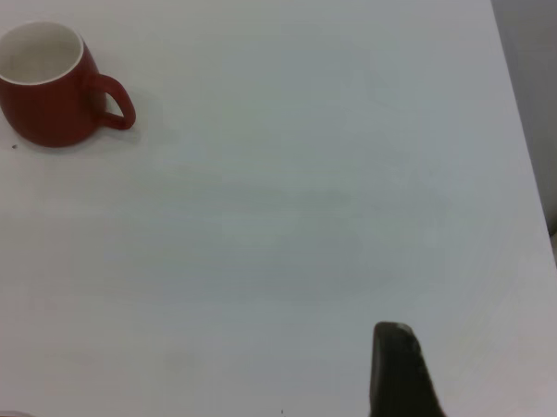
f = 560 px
Query: Say the depth of the spot at (x=436, y=374).
Result: Roughly 462 millimetres.
Query: Please tell me the depth of the spot at (x=481, y=346) as seen from the camera.
Result: Roughly 477 millimetres.
Query: How far into the scene is the spot at (x=482, y=239), counting from the camera?
Result: Roughly 529 millimetres.
Query: Find out if the spot at (x=376, y=250) is farther than 1200 millimetres from the camera
Result: No.
Query: dist the spot at (x=189, y=71) to the spot at (x=436, y=374)?
Result: Roughly 390 millimetres.
Query: Which of the spot at (x=113, y=289) or the spot at (x=189, y=71) is the shorter distance from the camera?
Result: The spot at (x=113, y=289).
